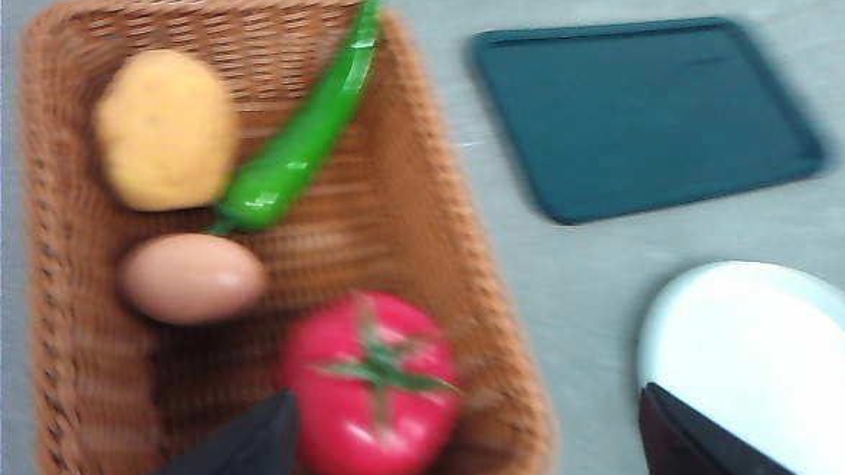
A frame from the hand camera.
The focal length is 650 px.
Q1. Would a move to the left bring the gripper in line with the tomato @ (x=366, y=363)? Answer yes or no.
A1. Yes

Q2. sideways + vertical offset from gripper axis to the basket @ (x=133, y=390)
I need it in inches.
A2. Left: 6.0 in, down: 3.6 in

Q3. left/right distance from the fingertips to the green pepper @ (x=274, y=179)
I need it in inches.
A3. Left: 4.1 in

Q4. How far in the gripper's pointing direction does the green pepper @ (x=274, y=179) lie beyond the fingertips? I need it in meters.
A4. 0.226 m

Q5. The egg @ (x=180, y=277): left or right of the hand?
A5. Left

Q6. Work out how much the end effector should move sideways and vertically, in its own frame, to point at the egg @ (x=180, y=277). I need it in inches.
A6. Left: 5.2 in, down: 1.8 in

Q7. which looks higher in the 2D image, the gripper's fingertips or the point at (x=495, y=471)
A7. The gripper's fingertips

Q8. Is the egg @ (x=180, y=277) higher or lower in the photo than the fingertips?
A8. Higher

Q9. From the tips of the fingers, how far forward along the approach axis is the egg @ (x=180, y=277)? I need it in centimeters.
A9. 16.9 cm

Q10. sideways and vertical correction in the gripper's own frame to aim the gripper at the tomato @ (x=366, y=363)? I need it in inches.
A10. Left: 1.8 in, down: 2.7 in

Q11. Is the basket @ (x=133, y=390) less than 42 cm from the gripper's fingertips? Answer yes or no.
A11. Yes

